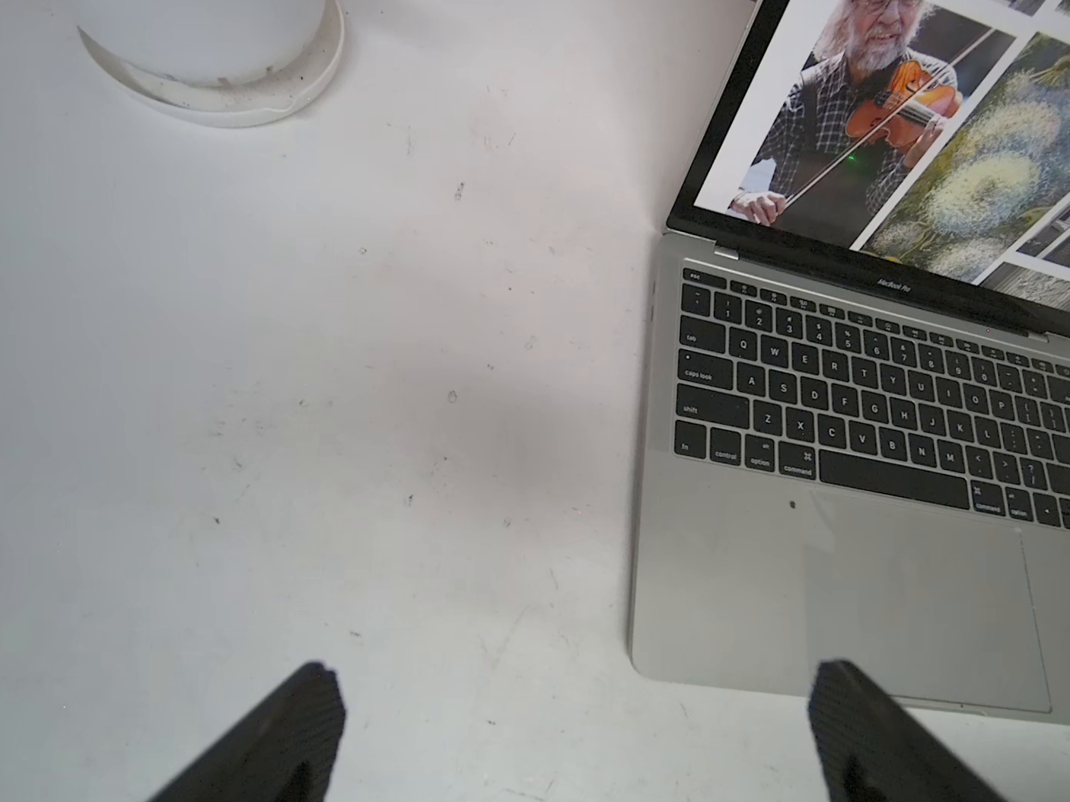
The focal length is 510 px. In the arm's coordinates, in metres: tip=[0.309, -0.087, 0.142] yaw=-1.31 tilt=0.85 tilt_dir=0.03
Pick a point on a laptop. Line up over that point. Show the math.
Laptop: at (996, 131)
Where the gripper would land: (500, 632)
Error right in the picture: about 0.213 m
Error up in the picture: about 0.206 m
Picture right, in the arm's axes = (cos(yaw), sin(yaw)) = (cos(-1.31), sin(-1.31)) = (0.258, -0.966)
Picture up, in the arm's axes = (-sin(yaw), cos(yaw)) = (0.966, 0.258)
Move = error right * picture right + error up * picture up = 0.213 * (0.258, -0.966) + 0.206 * (0.966, 0.258) = (0.254, -0.153) m
Goal = tip + move = (0.309, -0.087) + (0.254, -0.153) = (0.563, -0.240) m
Distance to move = sqrt(0.254^2 + (-0.153)^2) = 0.297 m
Lined up before the move (within 0.02 m)? 0.297 >= 0.02, so no
